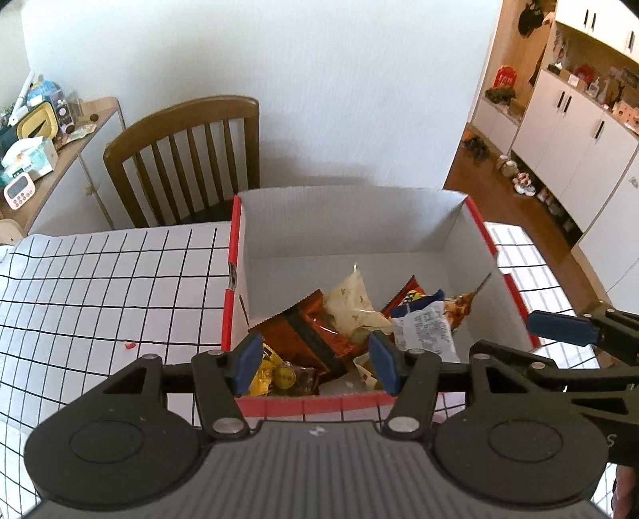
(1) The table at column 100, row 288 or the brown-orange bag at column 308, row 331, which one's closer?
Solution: brown-orange bag
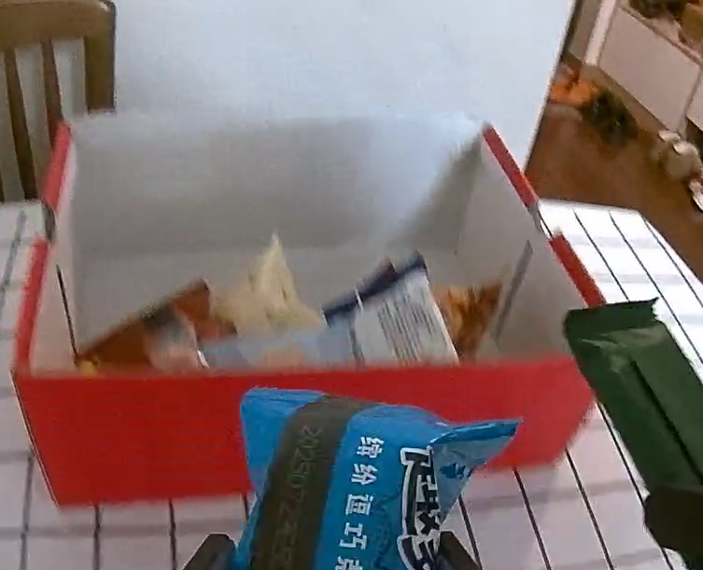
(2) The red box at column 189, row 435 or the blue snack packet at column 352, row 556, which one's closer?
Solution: blue snack packet
